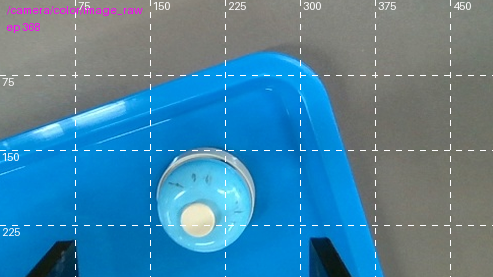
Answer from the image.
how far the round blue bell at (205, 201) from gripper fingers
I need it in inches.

2.5 inches

